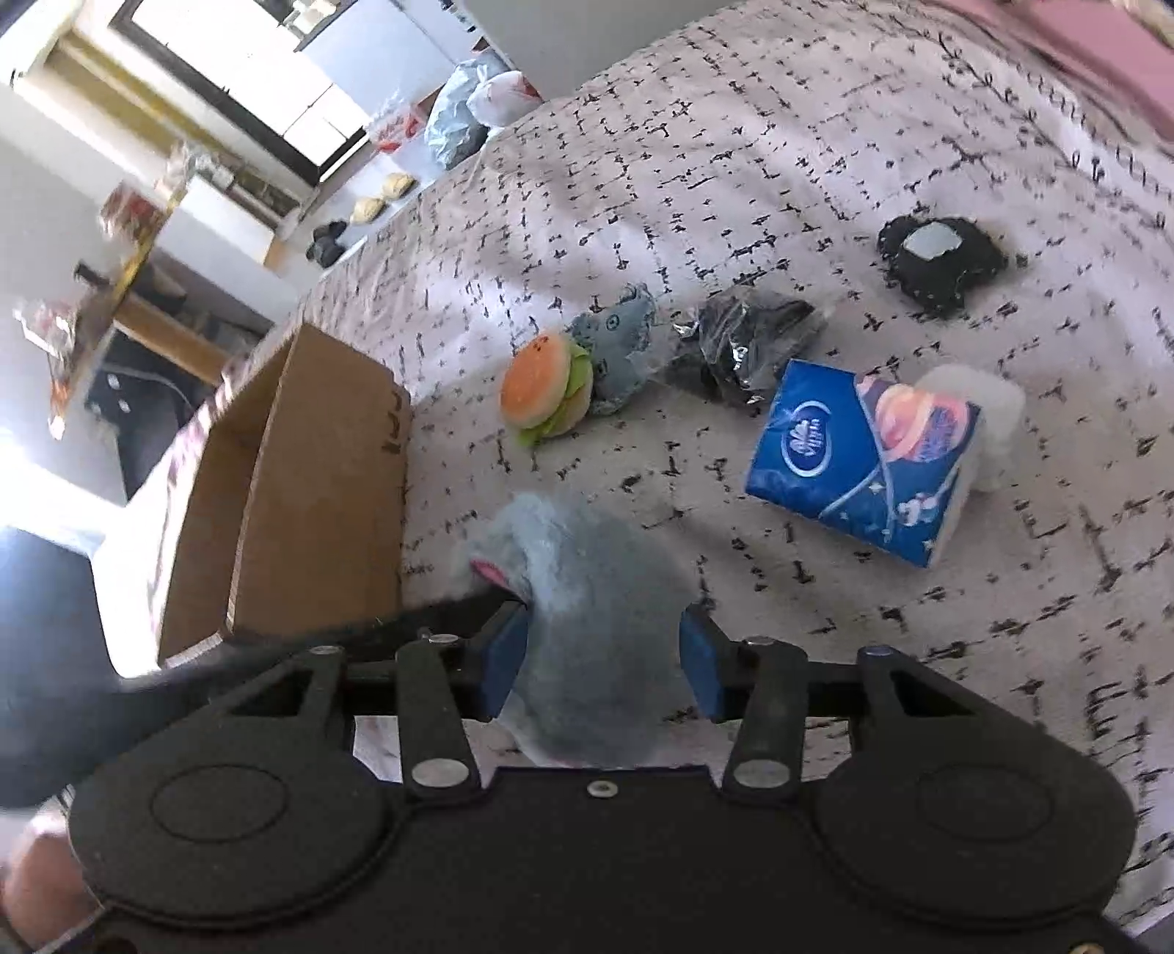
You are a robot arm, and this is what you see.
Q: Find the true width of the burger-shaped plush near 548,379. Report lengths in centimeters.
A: about 5.3 cm
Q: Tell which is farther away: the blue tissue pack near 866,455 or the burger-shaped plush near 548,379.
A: the burger-shaped plush
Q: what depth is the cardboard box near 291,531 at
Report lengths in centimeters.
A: about 24.0 cm
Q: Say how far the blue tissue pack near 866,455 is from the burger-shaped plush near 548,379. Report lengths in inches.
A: about 5.7 in
